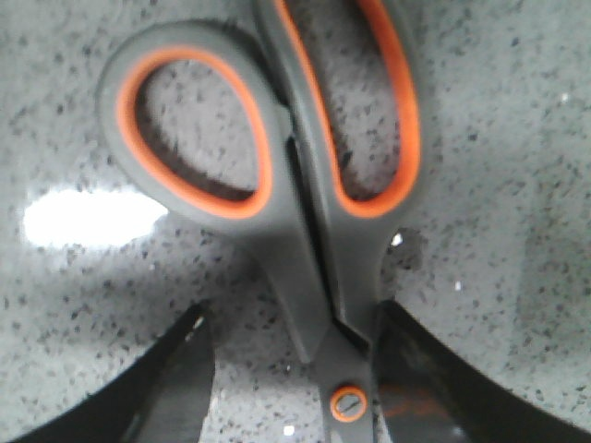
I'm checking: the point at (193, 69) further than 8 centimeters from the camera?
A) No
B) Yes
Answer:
B)
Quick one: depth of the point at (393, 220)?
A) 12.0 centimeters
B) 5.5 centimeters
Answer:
A)
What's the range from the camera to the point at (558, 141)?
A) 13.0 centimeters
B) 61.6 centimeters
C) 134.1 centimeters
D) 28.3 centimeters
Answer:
A)
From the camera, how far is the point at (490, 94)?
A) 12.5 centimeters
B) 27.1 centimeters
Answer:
A)
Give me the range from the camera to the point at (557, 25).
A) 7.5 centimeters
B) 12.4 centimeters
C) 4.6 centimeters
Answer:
B)
